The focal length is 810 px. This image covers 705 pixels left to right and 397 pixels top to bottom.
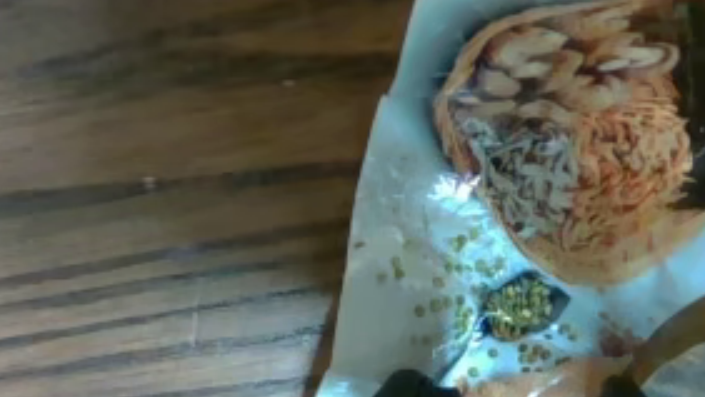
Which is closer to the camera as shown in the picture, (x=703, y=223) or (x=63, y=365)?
(x=703, y=223)

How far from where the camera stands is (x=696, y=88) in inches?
3.03

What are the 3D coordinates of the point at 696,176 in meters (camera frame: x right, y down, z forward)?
(0.035, -0.002, 0.079)

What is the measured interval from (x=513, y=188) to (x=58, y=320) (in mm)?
56

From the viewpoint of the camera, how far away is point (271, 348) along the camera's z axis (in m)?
0.104

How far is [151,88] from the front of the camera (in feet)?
0.289

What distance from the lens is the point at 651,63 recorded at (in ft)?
0.252

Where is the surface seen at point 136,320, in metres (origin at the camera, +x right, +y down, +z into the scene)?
(-0.024, 0.014, 0.103)

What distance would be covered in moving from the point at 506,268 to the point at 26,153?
5.2 centimetres

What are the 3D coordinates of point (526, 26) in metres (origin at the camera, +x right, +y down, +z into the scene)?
(0.017, -0.017, 0.079)

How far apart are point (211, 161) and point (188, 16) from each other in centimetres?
1.6

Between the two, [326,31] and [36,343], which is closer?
[326,31]

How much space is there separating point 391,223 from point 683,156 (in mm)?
32

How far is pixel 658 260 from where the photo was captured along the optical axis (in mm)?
84

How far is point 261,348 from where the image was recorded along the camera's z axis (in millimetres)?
104

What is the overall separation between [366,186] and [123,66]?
0.090ft

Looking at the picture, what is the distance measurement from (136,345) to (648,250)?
0.201 ft

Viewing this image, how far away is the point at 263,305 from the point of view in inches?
3.98

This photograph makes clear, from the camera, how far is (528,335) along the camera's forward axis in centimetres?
9.0

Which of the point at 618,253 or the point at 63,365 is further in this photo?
the point at 63,365

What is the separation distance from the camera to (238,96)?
0.288ft
